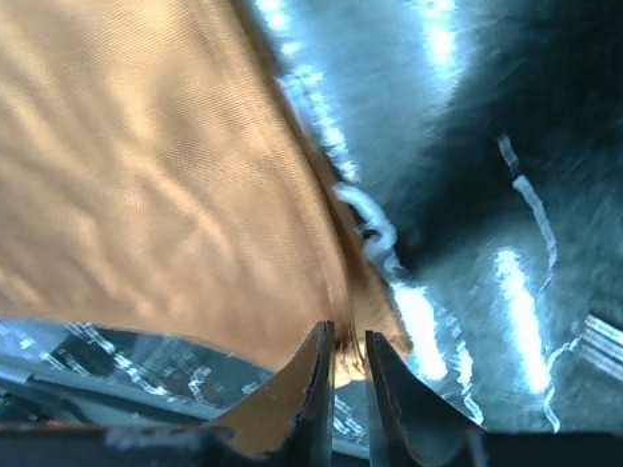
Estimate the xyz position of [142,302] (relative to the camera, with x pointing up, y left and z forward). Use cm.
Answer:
(-3.0, 7.4, 23.4)

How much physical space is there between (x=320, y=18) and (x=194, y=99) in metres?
0.046

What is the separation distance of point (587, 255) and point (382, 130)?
0.055 meters

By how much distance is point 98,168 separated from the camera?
7.21 inches

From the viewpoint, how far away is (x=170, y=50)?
0.135 m

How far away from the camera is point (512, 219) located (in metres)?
0.117

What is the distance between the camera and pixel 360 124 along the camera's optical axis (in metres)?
0.122

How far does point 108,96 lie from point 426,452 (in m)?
0.135

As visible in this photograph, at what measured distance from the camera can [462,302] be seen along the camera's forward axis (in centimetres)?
14.3

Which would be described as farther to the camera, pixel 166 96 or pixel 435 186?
pixel 166 96

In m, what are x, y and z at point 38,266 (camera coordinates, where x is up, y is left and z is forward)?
(-0.016, 0.133, 0.264)

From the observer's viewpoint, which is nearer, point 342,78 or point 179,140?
point 342,78

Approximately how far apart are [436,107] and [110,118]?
10.1cm

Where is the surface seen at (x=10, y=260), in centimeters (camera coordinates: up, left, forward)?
(-1.4, 15.4, 27.8)

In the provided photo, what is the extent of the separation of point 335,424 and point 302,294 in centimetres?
9.9

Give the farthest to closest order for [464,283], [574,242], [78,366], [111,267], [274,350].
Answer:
[78,366]
[111,267]
[274,350]
[464,283]
[574,242]

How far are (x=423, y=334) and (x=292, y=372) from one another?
0.068 meters

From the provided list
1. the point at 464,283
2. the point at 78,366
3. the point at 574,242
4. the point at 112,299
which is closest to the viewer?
the point at 574,242

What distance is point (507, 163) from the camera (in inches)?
4.29

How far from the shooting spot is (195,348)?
0.258m

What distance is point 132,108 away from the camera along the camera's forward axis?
155mm

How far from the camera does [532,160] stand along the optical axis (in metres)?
0.106

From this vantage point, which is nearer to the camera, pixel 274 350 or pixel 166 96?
pixel 166 96
